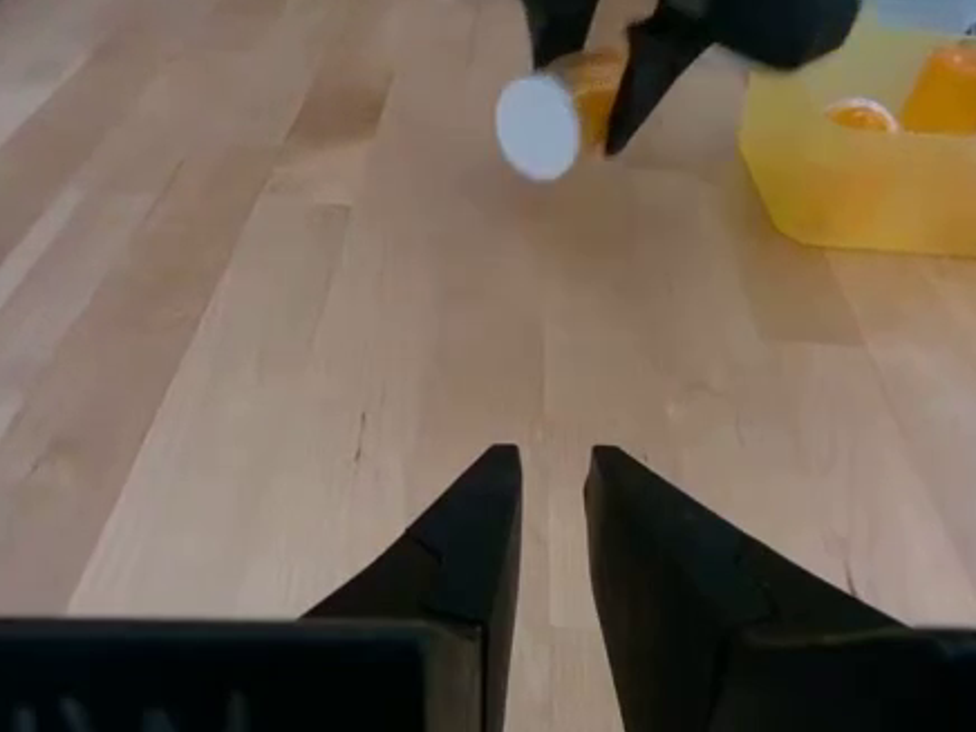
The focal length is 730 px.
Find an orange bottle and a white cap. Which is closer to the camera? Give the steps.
Orange bottle: at (959, 88), depth ≈ 39.6 cm
White cap: at (536, 115), depth ≈ 32.6 cm
Compare the depths: 32.6 < 39.6
Answer: white cap
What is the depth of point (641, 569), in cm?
7.6
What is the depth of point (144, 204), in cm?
34.8
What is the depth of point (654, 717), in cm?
7.5
